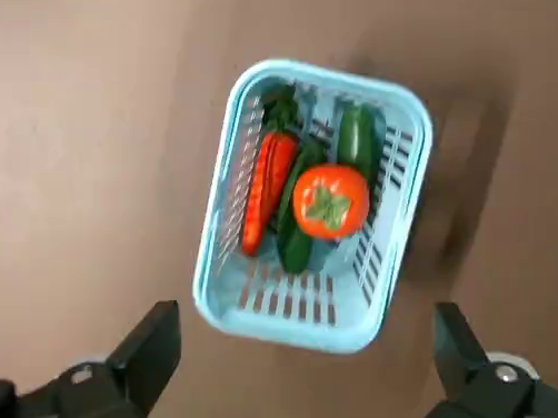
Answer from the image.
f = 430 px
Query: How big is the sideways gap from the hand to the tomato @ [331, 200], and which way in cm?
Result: From here, 0.5cm right.
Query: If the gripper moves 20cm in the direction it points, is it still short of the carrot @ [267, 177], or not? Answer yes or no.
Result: Yes
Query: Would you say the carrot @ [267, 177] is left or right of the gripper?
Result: Pretty sure it's left.
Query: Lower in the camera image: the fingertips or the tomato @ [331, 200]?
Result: In the camera image, the fingertips appear lower than the tomato @ [331, 200].
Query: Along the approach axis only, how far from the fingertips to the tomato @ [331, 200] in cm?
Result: About 32.7cm along the axis.
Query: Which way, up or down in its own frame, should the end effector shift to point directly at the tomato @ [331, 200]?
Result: The gripper should go down.
